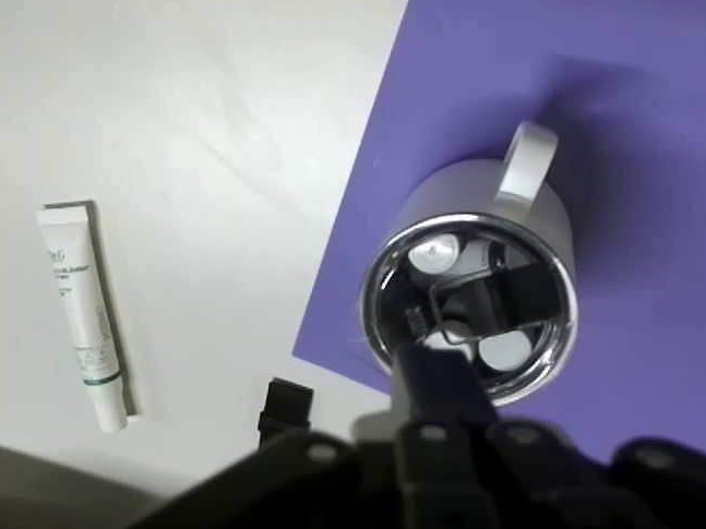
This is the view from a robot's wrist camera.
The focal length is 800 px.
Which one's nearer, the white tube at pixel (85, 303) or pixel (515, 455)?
Pixel (515, 455)

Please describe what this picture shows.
A white mug with a shiny rim, holding several items, stands on a purple sheet, with a small white squeeze tube lying on the pale surface to the left and dark gripper parts at the bottom edge.

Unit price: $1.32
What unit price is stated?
$1.32

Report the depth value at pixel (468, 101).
0.393 metres

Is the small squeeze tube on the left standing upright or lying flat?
Lying flat

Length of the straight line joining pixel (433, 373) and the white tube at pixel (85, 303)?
0.356 metres

